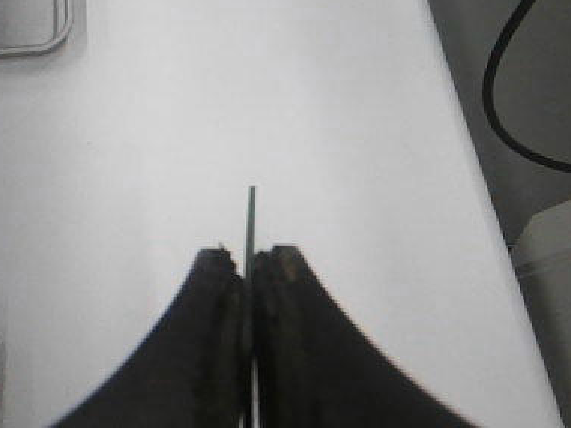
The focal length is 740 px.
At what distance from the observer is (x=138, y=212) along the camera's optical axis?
13.18 inches

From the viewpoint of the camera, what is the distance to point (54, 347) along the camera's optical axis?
310 millimetres

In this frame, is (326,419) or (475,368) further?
(475,368)

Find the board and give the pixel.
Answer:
[251,217]

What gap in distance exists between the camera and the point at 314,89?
0.367 m

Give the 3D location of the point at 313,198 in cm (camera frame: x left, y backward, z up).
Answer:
(-1.3, -34.5, 0.7)

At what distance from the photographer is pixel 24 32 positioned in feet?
1.190

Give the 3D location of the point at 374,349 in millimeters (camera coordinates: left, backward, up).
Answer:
(-10, -86, -15)

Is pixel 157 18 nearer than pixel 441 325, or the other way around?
pixel 441 325

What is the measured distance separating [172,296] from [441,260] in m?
0.120

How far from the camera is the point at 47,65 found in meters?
0.358

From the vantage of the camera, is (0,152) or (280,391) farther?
(0,152)

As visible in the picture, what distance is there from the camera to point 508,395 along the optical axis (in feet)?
1.050

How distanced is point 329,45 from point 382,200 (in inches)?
3.47

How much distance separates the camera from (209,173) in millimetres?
345

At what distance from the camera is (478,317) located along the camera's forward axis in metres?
0.331

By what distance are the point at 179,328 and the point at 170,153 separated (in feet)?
0.866

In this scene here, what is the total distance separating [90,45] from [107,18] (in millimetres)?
18
